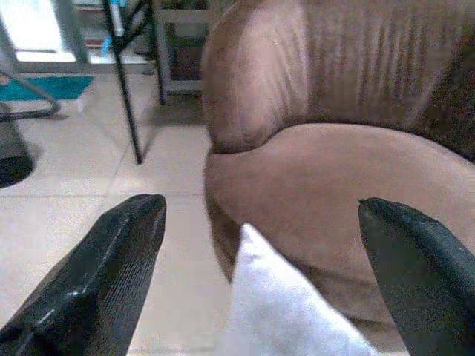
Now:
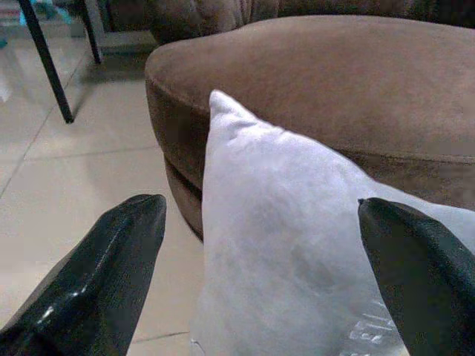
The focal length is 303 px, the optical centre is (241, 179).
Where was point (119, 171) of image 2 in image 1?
[175, 214]
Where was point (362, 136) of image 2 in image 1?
[328, 264]
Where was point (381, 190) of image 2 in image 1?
[314, 319]
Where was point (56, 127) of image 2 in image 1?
[130, 167]
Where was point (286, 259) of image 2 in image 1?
[268, 339]
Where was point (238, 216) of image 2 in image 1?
[249, 309]
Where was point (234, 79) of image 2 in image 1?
[260, 209]
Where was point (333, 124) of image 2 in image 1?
[312, 254]
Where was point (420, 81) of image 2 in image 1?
hidden
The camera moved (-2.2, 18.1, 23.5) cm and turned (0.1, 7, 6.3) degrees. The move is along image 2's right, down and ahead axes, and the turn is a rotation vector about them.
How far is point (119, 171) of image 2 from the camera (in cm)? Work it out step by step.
Match in image 1: (175, 214)
Lens distortion: small
With the camera's turn undone = (175, 214) rotated by (-0.1, -7, -6.3) degrees = (140, 225)
Parallax in y = 225 - 171 = 54 px
Pixels from centre = 225 - 179 = 46 px
Depth = (focal length × move down - pixels from centre × move ahead) / parallax = (303 × 18.1 - 46 × 23.5) / 54 = (5484.3 - 1081) / 54 = 4403.3 / 54 = 81.5 cm
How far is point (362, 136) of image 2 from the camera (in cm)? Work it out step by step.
Match in image 1: (328, 264)
Lens distortion: small
With the camera's turn undone = (328, 264) rotated by (-0.1, -7, -6.3) degrees = (298, 254)
Parallax in y = 254 - 136 = 118 px
Pixels from centre = 254 - 179 = 75 px
Depth = (focal length × move down - pixels from centre × move ahead) / parallax = (303 × 18.1 - 75 × 23.5) / 118 = (5484.3 - 1762.5) / 118 = 3721.8 / 118 = 31.5 cm
